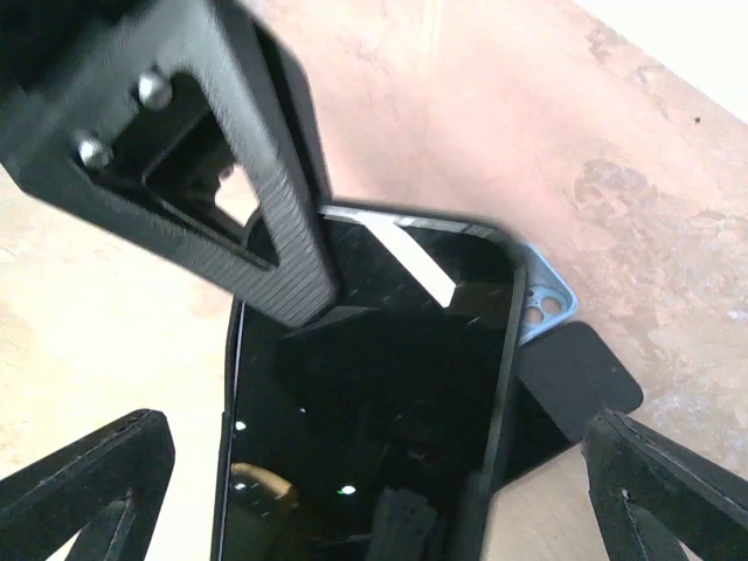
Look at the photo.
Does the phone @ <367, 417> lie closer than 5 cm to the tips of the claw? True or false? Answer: True
